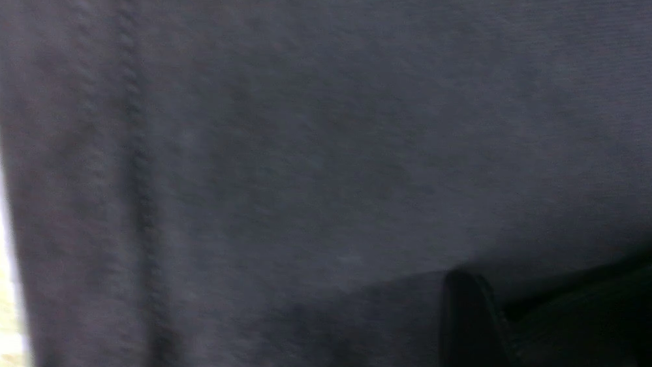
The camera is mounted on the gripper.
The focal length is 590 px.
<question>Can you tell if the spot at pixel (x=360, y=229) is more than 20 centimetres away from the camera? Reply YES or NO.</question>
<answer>NO</answer>
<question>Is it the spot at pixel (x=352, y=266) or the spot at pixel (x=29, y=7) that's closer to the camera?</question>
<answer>the spot at pixel (x=29, y=7)</answer>
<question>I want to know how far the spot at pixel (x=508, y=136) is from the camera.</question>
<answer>about 11.2 centimetres</answer>
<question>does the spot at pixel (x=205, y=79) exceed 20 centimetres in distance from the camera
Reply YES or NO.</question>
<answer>NO</answer>
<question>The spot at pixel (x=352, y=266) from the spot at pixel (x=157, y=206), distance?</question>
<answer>about 3.7 centimetres</answer>
